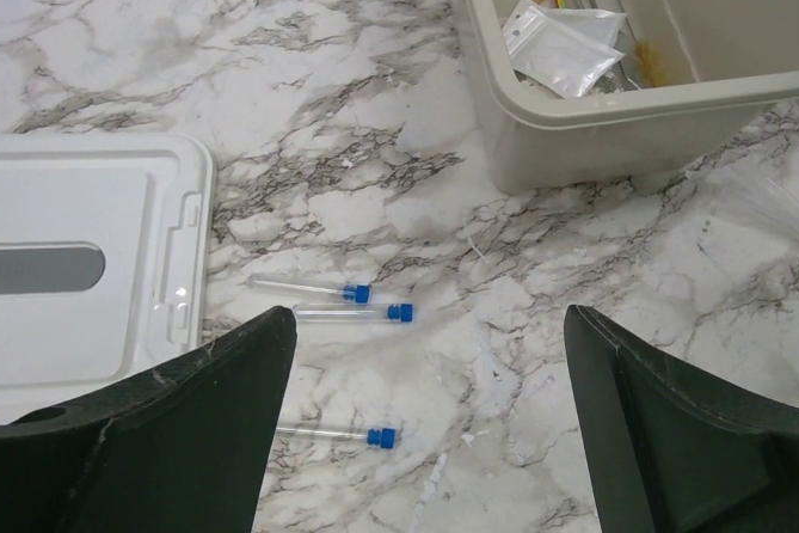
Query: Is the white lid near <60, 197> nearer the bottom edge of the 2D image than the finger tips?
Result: no
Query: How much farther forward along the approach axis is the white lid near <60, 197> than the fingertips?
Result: 18.2cm
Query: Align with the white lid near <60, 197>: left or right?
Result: left
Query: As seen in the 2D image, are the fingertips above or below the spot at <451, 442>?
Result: above
